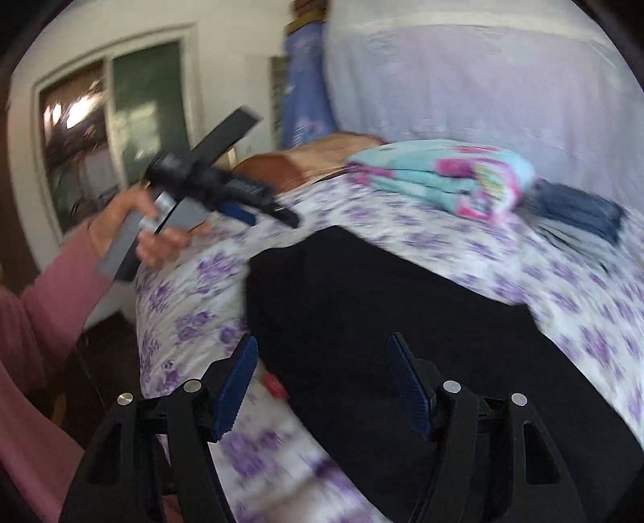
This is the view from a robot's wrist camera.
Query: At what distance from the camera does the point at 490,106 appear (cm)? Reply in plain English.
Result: Maybe 51.3 cm.
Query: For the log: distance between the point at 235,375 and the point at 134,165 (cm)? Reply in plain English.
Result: About 168.7 cm apart.
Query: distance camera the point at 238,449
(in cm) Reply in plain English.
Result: Estimated at 13.0 cm.
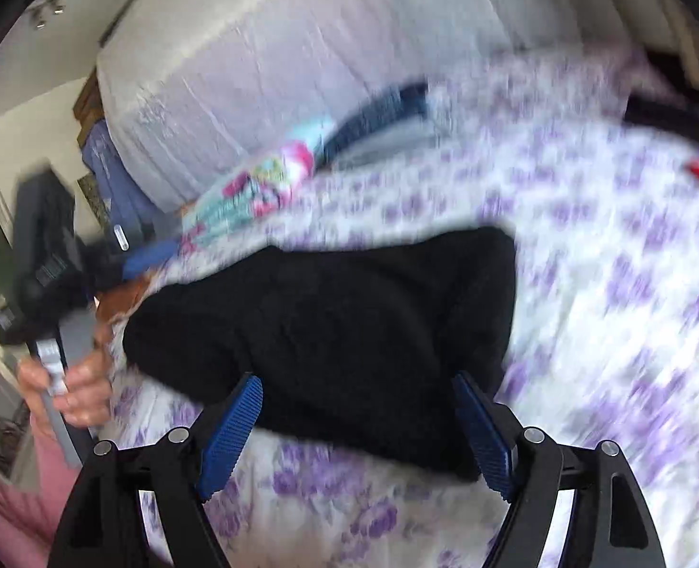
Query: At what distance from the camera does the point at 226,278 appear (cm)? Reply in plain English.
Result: Maybe 37.1 cm.
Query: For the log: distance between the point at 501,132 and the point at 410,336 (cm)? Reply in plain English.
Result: About 46.8 cm apart.
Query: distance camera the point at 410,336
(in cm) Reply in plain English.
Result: Estimated at 17.0 cm.
